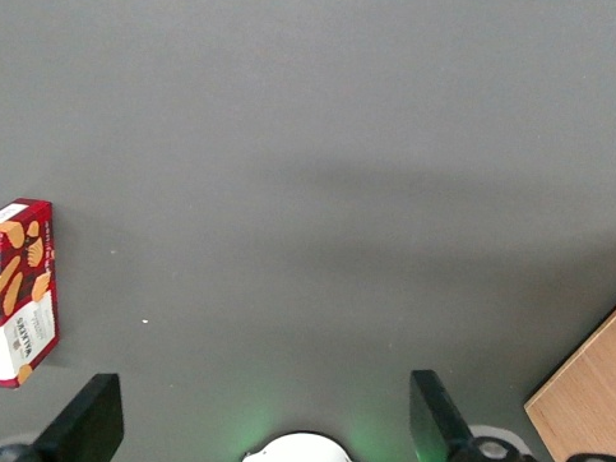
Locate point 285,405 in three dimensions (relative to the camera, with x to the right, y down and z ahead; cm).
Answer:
(-3.4, 25.6, 73.2)

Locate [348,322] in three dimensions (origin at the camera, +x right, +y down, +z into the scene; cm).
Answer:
(5.5, 12.3, 67.6)

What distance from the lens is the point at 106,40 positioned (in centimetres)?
53.6

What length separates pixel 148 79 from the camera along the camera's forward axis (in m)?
0.553

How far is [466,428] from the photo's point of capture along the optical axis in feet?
0.377

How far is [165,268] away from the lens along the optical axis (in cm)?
64.7

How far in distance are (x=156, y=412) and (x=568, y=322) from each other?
1.968 feet

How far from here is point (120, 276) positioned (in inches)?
25.69

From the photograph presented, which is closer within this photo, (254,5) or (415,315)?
(254,5)

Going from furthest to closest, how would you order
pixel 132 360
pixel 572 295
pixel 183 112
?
pixel 132 360 > pixel 572 295 > pixel 183 112

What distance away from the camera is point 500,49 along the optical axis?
0.539 m

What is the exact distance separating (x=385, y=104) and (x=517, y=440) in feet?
1.791

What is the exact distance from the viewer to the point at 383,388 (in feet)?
2.360

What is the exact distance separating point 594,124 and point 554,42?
4.29 inches

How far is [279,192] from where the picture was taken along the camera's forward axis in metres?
0.605

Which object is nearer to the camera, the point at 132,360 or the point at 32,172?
the point at 32,172

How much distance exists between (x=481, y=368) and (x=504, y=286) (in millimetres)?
130

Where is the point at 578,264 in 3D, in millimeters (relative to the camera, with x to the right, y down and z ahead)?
(347, 43, 641)

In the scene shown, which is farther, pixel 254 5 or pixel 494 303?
pixel 494 303

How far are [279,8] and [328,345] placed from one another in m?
0.435

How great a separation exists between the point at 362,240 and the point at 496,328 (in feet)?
0.745

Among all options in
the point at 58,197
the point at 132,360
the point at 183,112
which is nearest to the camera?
the point at 183,112

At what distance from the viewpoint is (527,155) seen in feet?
1.923
